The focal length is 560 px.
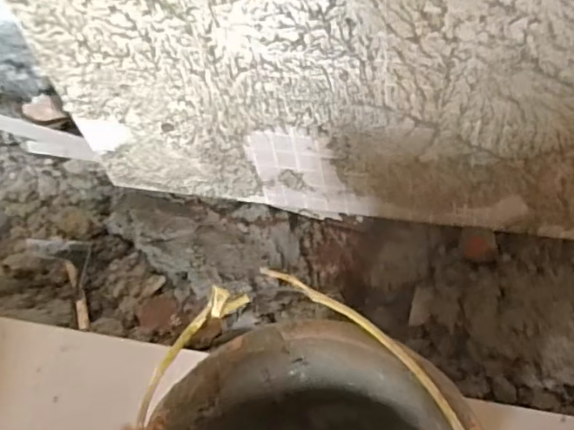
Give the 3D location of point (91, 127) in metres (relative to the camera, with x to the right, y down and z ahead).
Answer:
(-0.212, -0.096, 0.667)

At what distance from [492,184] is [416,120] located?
0.11 metres

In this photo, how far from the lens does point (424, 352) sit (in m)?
0.61

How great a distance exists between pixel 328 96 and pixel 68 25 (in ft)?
0.81

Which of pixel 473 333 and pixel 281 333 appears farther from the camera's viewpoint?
pixel 473 333

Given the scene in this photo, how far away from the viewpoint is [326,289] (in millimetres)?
656

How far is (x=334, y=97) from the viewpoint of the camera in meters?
0.53

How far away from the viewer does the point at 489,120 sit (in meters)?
0.50

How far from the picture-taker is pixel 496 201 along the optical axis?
22.53 inches

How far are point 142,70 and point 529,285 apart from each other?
45.7cm

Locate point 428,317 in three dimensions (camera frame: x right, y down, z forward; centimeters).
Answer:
(16.3, 11.7, 61.2)

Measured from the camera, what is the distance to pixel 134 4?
51.8 cm

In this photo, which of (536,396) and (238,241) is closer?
(536,396)

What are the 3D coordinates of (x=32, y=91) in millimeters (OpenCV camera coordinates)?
(-340, -167, 838)

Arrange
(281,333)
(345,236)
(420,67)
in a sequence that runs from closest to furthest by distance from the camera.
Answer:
(281,333)
(420,67)
(345,236)

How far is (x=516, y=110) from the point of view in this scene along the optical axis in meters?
0.48

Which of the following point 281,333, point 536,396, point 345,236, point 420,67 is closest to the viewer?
point 281,333

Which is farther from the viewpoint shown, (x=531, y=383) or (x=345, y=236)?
(x=345, y=236)

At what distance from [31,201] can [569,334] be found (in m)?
0.69

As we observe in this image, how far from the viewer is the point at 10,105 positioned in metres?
0.86

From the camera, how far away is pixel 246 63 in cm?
53.0

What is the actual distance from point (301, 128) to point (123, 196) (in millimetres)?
306
